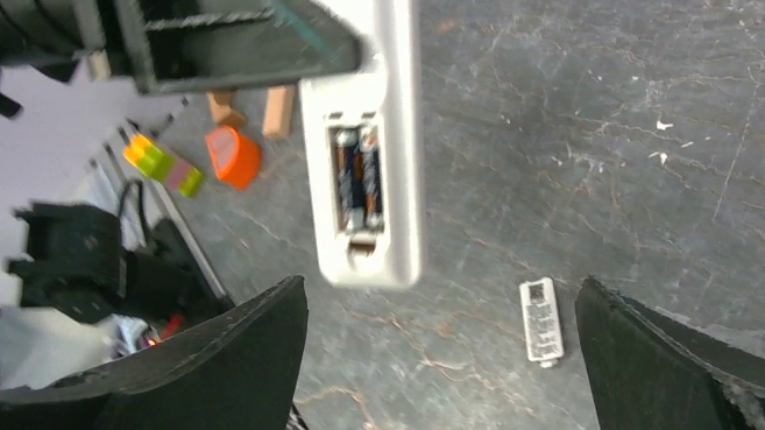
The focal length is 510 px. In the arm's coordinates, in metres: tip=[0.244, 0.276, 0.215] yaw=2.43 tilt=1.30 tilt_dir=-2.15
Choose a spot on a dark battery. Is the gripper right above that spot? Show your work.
Dark battery: at (345, 135)
Where the gripper would land: (577, 363)
Error right in the picture ~ -0.048 m
Error up in the picture ~ 0.069 m
Picture right, in the arm's axes = (cos(yaw), sin(yaw)) = (cos(2.43), sin(2.43)) = (-0.757, 0.653)
Picture up, in the arm's axes = (-sin(yaw), cos(yaw)) = (-0.653, -0.757)
Move = error right * picture right + error up * picture up = -0.048 * (-0.757, 0.653) + 0.069 * (-0.653, -0.757) = (-0.009, -0.084) m
Target = tip + move = (0.244, 0.276) + (-0.009, -0.084) = (0.235, 0.192) m
Length of the move = sqrt((-0.009)**2 + (-0.084)**2) = 0.084 m
Lined up (within 0.02 m)? 0.084 >= 0.02, so no
